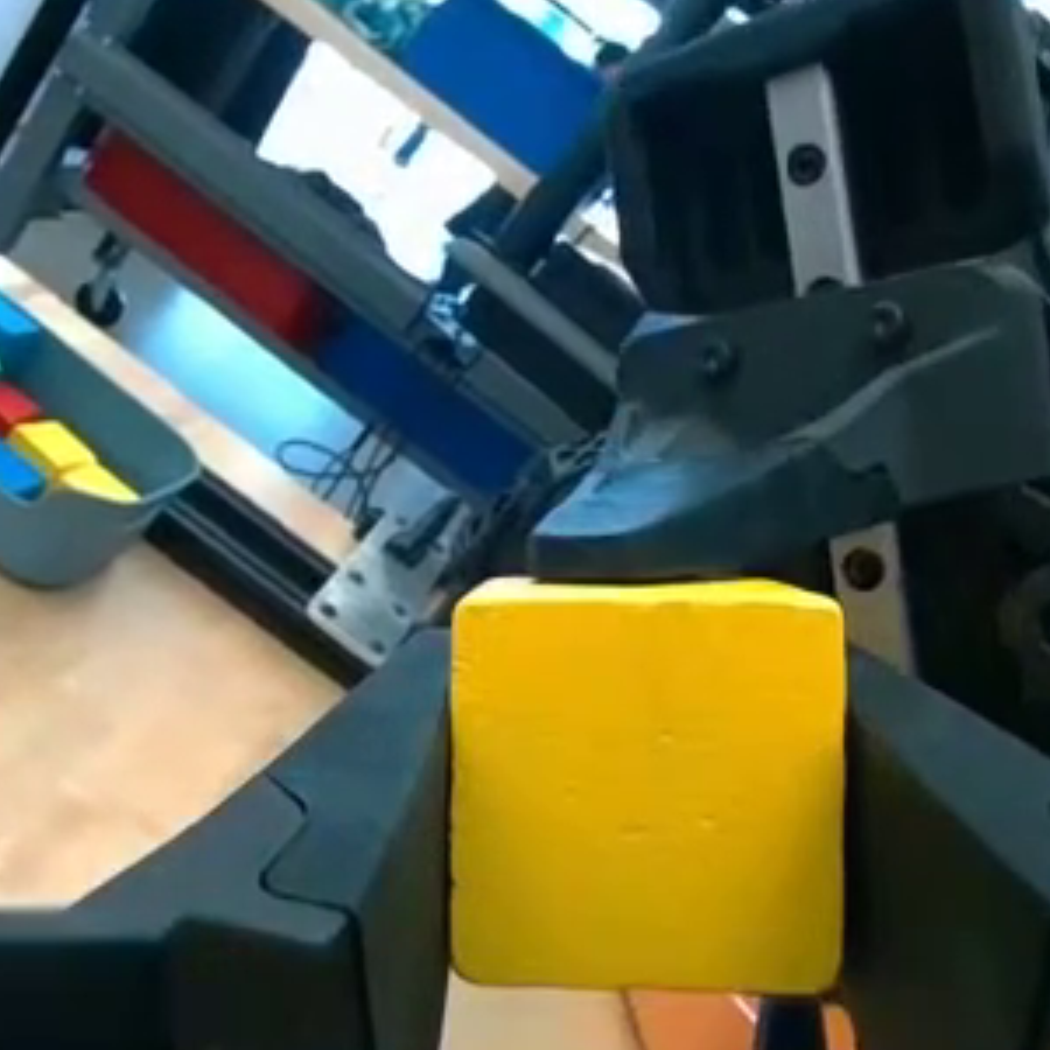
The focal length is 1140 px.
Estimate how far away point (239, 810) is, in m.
0.071
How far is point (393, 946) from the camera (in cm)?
7.1
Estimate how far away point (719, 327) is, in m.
0.161
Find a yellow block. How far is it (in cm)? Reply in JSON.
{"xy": [649, 785], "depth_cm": 8.6}
